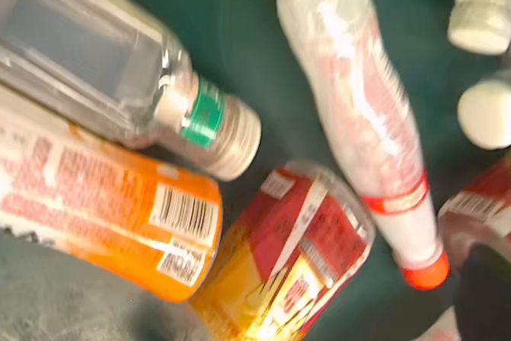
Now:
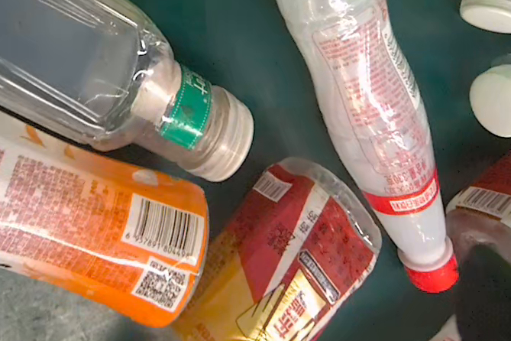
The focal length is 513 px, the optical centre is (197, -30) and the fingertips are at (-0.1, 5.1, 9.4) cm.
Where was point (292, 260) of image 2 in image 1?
[294, 247]
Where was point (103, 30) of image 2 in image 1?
[133, 45]
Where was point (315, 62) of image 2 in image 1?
[315, 75]
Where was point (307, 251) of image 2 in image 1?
[307, 239]
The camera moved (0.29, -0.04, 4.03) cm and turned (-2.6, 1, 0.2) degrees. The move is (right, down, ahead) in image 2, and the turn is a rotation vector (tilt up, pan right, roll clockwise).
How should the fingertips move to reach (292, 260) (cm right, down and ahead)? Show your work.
Same point in image 1: (294, 247)
Lens distortion: small
Without the rotation = (294, 247) rotated by (2.6, -1, -0.2) degrees = (284, 217)
Disparity in y = 217 - 260 = -43 px
Pixels from centre = 217 - (-30) = 247 px
Depth = (focal length * move down - pixels from centre * move ahead) / disparity = (513 * (-0.04) - 247 * 4.03) / (-43) = (-20.52 - 995.41) / (-43) = -1015.93 / (-43) = 23.6 cm
Right of the camera: about 4.4 cm
Down from the camera: about 12.3 cm
Offset = (right, down, depth) - fingertips = (4.4, 12.3, 23.6) - (-0.1, 5.1, 9.4) = (4.5, 7.2, 14.2) cm
Would the fingertips close on that exact spot? no
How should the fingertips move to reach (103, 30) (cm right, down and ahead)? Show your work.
Same point in image 1: (133, 45)
Lens distortion: small
Without the rotation = (133, 45) rotated by (2.6, -1, -0.2) degrees = (124, 22)
Disparity in x = 124 - 103 = 21 px
Pixels from centre = 124 - 197 = -73 px
Depth = (focal length * move right - pixels from centre * move ahead) / disparity = (513 * 0.29 - (-73) * 4.03) / 21 = (148.77 - (-294.19)) / 21 = 442.96 / 21 = 21.1 cm
Right of the camera: about -3.8 cm
Down from the camera: about 2.3 cm
Offset = (right, down, depth) - fingertips = (-3.8, 2.3, 21.1) - (-0.1, 5.1, 9.4) = (-3.7, -2.8, 11.7) cm
Would the fingertips close on that exact spot? no
